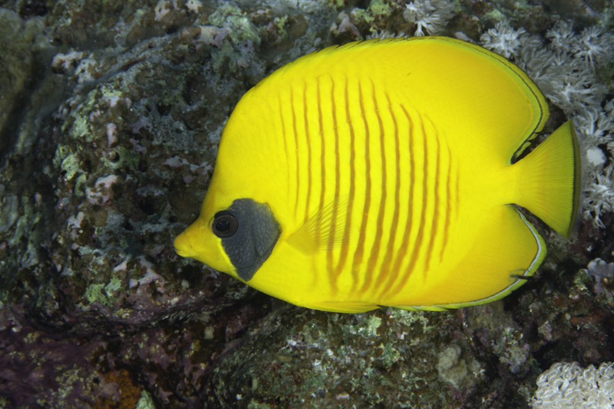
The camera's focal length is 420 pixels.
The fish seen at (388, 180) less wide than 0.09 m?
No.
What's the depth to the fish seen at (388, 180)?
0.200 m.
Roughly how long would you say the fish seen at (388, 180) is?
0.200 m.
